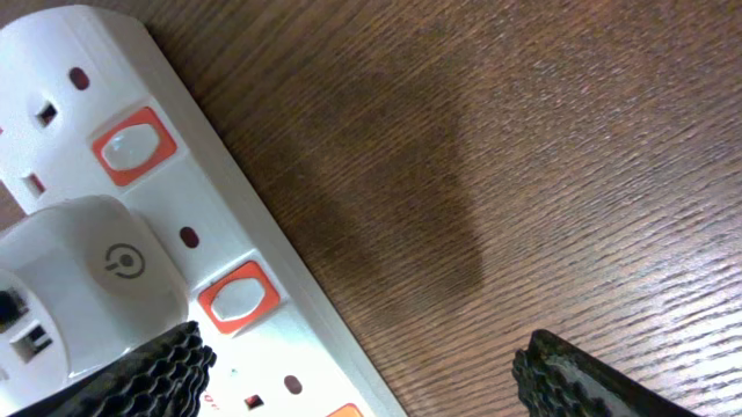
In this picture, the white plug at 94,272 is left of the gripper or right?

Left

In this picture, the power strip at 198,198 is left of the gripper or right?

Left

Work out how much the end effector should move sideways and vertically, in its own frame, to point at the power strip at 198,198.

Left 5.0cm / up 2.8cm

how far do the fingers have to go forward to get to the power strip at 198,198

Roughly 2.9cm

